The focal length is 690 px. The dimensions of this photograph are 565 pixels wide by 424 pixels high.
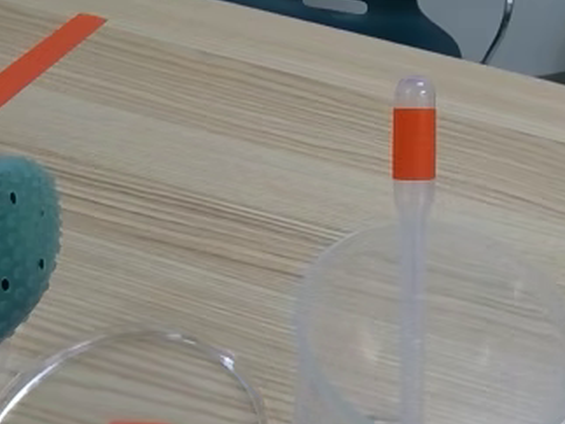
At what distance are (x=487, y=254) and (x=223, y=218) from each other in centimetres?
16.2

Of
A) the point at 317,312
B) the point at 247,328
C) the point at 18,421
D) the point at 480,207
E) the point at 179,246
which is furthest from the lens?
the point at 480,207

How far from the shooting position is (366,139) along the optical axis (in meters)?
0.39

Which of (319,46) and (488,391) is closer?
(488,391)

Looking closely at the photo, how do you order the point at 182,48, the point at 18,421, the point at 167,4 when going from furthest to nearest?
the point at 167,4
the point at 182,48
the point at 18,421

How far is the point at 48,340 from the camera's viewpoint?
10.98 inches

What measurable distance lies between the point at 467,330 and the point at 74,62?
0.31 metres

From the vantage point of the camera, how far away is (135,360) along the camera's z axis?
274mm

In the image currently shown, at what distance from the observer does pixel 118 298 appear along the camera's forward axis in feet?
0.97

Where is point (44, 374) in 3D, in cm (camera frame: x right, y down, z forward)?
(-8.5, 5.9, 26.7)

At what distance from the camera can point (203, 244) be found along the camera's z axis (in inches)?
12.66

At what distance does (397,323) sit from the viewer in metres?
0.20

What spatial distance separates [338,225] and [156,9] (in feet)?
0.76

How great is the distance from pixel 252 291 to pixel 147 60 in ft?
0.63

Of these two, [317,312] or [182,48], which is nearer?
[317,312]

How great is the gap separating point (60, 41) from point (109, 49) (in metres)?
0.03

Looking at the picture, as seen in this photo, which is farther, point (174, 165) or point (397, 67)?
point (397, 67)

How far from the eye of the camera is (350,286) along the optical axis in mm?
190

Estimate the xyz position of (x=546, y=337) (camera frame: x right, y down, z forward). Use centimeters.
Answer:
(7.3, 3.5, 18.4)

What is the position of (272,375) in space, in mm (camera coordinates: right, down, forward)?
(-3, 63, 272)

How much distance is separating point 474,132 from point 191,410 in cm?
24.1

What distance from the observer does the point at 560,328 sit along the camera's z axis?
7.14 inches

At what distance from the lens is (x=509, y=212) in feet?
1.16
